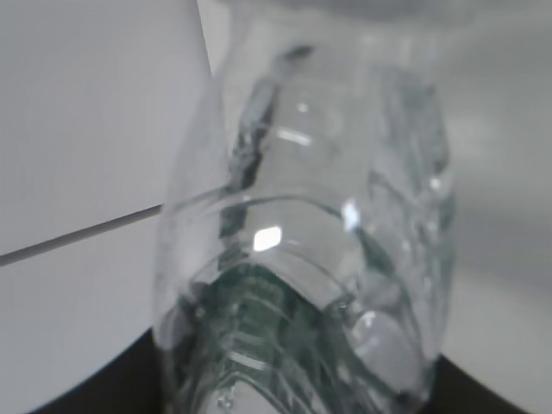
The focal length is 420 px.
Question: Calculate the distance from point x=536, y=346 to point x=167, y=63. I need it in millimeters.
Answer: approx. 345 mm

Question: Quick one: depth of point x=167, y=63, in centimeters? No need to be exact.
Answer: approx. 39 cm

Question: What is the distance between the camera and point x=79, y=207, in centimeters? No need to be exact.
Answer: approx. 35 cm

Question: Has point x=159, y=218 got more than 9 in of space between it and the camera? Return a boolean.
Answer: true

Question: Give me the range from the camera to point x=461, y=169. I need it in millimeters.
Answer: approx. 221 mm

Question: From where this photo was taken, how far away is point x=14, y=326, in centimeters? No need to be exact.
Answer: approx. 33 cm

